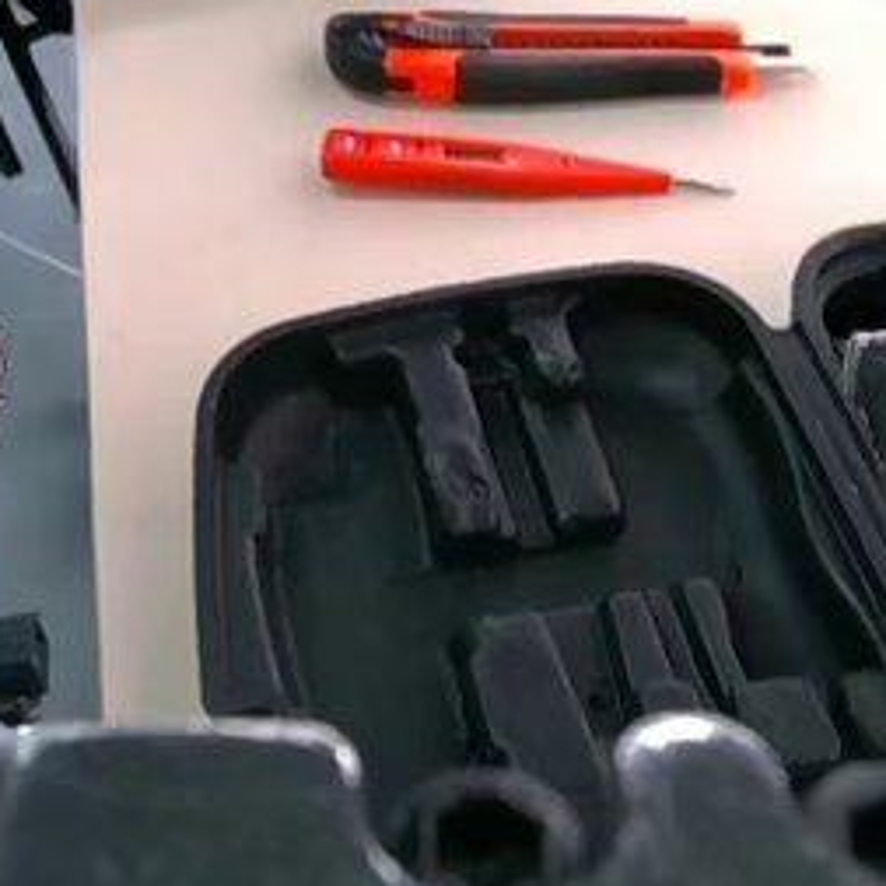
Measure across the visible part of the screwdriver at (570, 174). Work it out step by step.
True span: about 12.0 cm
Edges: (324, 154), (725, 188)
Span in pixels = sqrt((725 - 324)^2 + (188 - 154)^2) = 402 px
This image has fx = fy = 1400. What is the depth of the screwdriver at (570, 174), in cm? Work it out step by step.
Distance from the camera = focal length * true span / span in pixels = 1400 * 12.0 / 402 = 41.8 cm
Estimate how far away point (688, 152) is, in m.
0.430
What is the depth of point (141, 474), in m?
0.355
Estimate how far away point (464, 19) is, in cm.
45.6
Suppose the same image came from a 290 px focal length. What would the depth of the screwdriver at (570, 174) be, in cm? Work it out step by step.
Distance from the camera = focal length * true span / span in pixels = 290 * 12.0 / 402 = 8.7 cm
